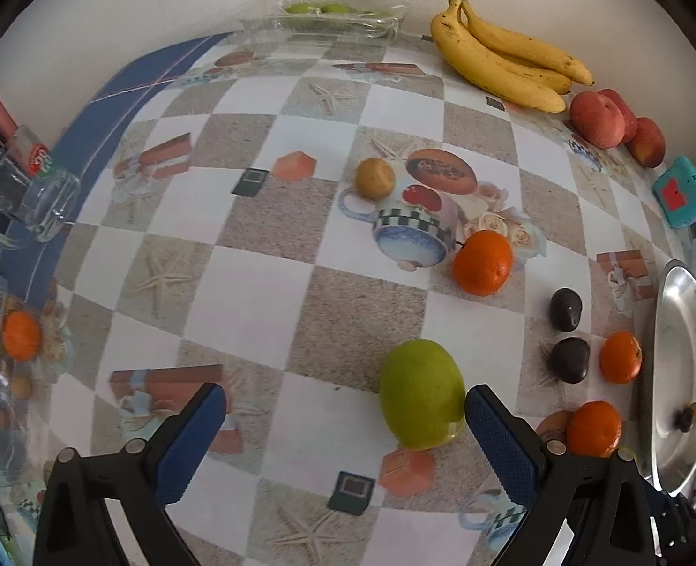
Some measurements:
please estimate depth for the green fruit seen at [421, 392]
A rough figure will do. 11 cm.
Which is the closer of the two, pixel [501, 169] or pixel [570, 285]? Pixel [570, 285].
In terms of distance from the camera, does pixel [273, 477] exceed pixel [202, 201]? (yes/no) No.
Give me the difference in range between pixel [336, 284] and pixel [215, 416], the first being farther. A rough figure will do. 7 cm.
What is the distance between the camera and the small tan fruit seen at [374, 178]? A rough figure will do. 16 cm.
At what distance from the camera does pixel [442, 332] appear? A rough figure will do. 15 cm.
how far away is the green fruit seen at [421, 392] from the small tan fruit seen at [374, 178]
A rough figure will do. 12 cm.
